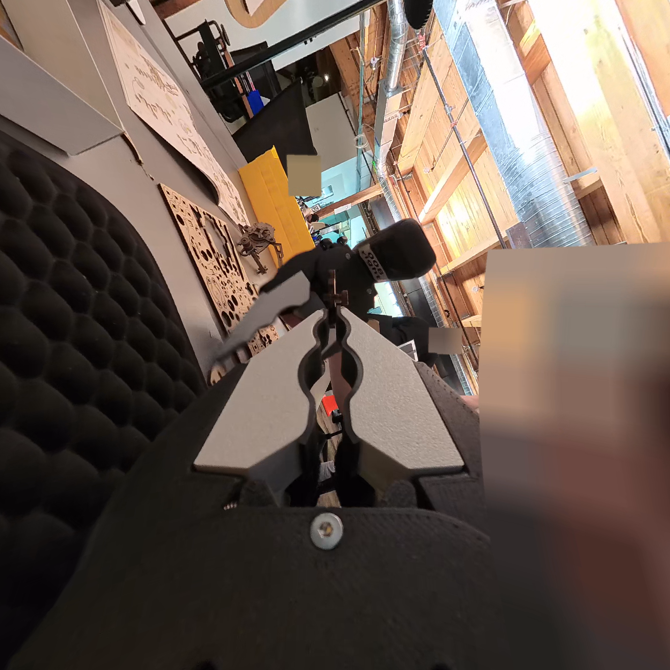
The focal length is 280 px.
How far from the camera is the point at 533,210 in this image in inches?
91.60

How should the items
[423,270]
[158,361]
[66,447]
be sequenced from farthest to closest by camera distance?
[423,270] > [158,361] > [66,447]

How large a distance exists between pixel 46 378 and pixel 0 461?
0.96 inches

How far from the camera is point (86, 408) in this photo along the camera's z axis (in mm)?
90

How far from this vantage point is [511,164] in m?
2.373

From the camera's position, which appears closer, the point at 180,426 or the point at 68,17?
the point at 180,426

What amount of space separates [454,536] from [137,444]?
10.7 centimetres

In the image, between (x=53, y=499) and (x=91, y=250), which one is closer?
(x=53, y=499)

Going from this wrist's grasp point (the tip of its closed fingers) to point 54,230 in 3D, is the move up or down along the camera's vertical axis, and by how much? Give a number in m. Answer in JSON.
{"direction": "up", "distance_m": 0.024}

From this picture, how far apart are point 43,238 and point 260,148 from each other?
122.4cm

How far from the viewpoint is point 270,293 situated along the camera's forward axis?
232 millimetres

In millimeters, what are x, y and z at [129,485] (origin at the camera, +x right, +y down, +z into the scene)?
(-45, 33, 62)

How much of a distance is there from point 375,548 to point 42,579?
79 millimetres

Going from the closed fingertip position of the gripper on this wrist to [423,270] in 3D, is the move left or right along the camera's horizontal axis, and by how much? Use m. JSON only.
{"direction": "right", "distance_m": 0.069}

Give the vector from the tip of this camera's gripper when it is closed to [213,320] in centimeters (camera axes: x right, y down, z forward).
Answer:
(-10.4, 0.2, 8.9)

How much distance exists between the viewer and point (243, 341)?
21.8cm

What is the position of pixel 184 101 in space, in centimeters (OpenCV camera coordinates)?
(-19.4, -30.1, 36.3)

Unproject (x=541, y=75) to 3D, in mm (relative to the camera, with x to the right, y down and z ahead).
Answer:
(2025, -2554, 2763)

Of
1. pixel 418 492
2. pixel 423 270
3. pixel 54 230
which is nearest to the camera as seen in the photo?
pixel 418 492

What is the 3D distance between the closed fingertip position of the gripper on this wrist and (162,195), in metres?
0.200

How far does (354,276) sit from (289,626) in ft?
0.843

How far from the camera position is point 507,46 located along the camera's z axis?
2236mm

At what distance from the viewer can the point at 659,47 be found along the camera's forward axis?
1.809 meters

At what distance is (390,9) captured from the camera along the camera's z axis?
3299 millimetres

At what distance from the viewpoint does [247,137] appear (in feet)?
3.305

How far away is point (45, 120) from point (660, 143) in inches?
118.19

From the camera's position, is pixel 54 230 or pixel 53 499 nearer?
pixel 53 499
